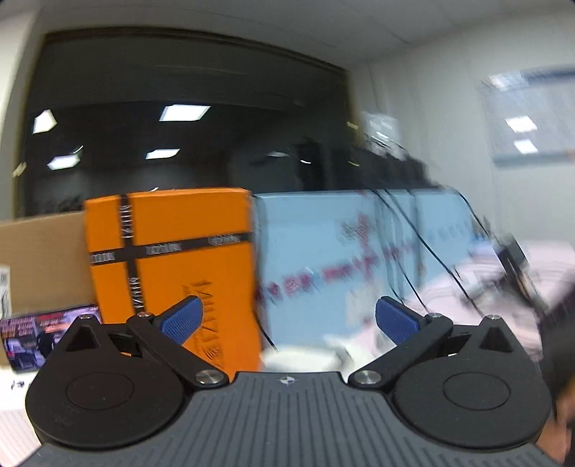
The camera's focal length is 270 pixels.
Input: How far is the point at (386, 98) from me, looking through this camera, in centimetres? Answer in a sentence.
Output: The point at (386, 98) is at a depth of 260.0 centimetres.
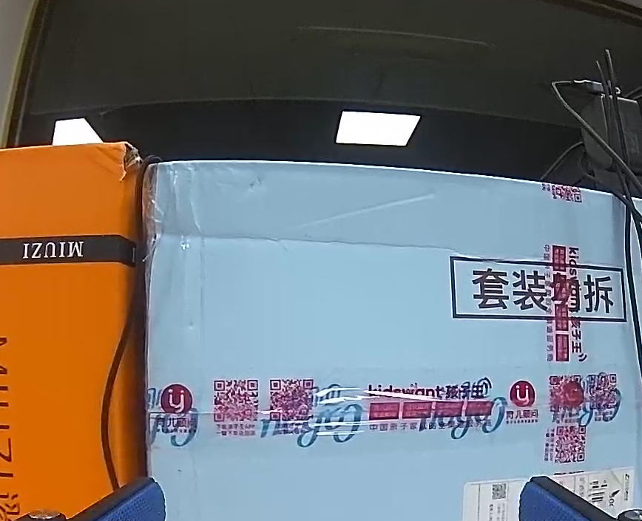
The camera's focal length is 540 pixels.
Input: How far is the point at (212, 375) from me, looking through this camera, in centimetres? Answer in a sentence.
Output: The point at (212, 375) is at a depth of 29.5 centimetres.
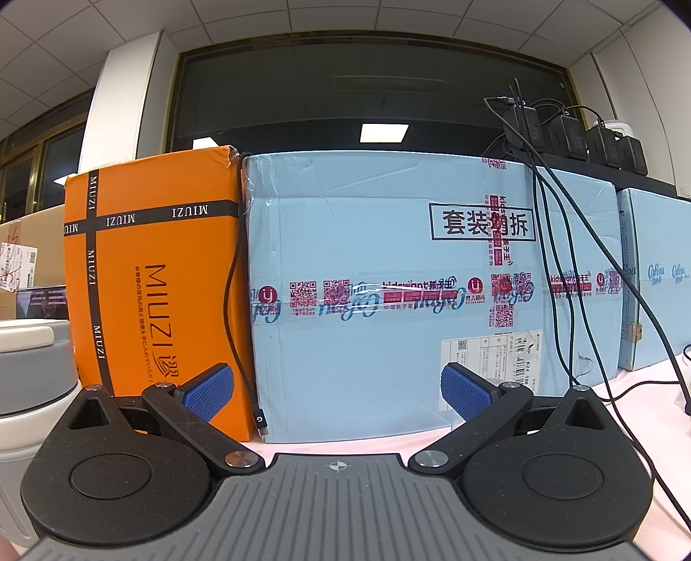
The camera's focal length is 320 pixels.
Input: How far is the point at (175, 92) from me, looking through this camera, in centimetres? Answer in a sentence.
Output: The point at (175, 92) is at a depth of 193.1 centimetres.
